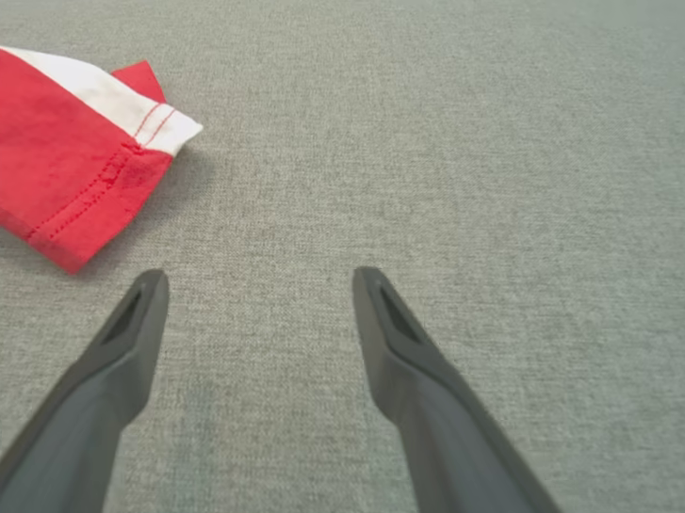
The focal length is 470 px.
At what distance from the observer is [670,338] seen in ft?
0.51

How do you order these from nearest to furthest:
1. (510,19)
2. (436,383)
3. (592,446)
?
(436,383), (592,446), (510,19)

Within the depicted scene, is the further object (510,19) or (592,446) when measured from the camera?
(510,19)

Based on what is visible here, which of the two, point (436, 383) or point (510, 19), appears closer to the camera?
point (436, 383)

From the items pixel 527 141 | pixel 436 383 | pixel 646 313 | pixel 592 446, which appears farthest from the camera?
pixel 527 141

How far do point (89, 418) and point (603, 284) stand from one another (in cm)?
15.5

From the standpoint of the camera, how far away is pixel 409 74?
235mm

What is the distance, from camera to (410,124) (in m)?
0.21

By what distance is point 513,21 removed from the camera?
29.4 centimetres

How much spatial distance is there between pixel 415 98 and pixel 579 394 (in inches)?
5.47

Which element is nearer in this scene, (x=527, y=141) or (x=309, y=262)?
(x=309, y=262)

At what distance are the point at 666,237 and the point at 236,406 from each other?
0.16 m

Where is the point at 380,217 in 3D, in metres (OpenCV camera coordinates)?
(0.012, -0.014, 0.169)

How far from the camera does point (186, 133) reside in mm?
163

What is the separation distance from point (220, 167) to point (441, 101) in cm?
10.8

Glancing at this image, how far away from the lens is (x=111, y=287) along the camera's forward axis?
5.28 inches

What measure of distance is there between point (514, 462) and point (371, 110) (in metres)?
0.17

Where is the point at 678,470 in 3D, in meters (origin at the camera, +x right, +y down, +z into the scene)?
(0.082, 0.053, 0.133)

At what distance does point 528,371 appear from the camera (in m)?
0.14

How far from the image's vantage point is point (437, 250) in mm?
163

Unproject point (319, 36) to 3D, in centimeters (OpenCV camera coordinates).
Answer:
(-1.2, -12.2, 25.6)

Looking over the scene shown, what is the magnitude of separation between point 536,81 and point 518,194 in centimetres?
8.9

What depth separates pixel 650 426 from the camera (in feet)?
0.45
